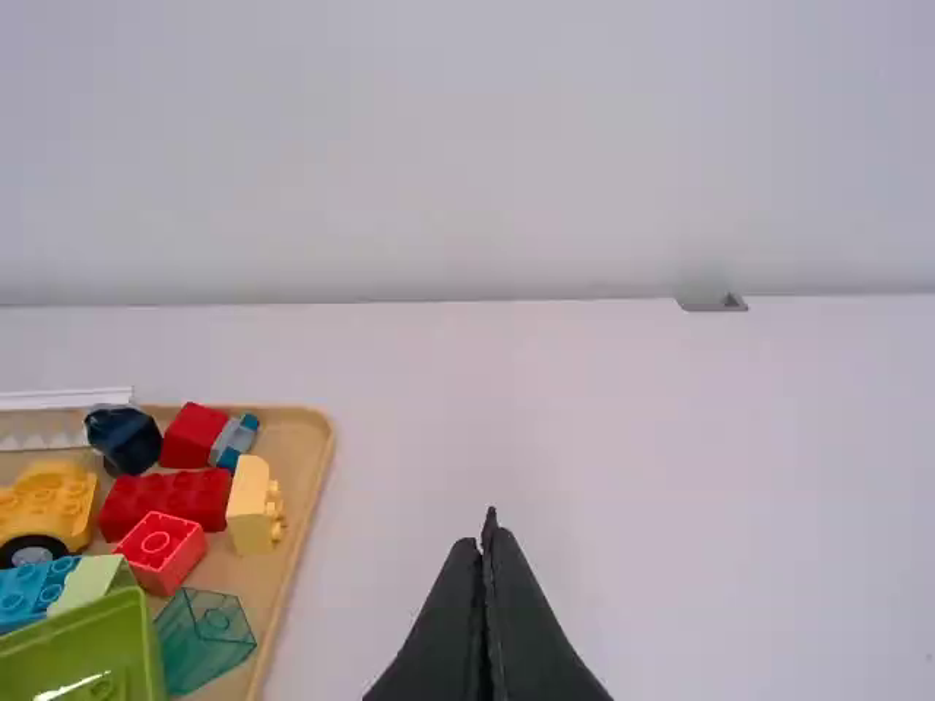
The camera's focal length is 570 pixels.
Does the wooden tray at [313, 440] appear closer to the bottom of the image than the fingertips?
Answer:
No.
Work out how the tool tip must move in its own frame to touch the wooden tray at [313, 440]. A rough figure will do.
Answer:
Left by 12 centimetres; down by 15 centimetres; forward by 26 centimetres.
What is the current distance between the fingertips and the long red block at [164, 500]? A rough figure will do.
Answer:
Around 29 centimetres.
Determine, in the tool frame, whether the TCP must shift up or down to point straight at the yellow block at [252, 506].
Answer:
Down.
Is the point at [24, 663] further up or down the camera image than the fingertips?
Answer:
Down.
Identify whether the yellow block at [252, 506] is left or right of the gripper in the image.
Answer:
Left.
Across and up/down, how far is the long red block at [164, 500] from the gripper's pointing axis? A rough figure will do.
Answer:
Left by 18 centimetres; down by 14 centimetres.
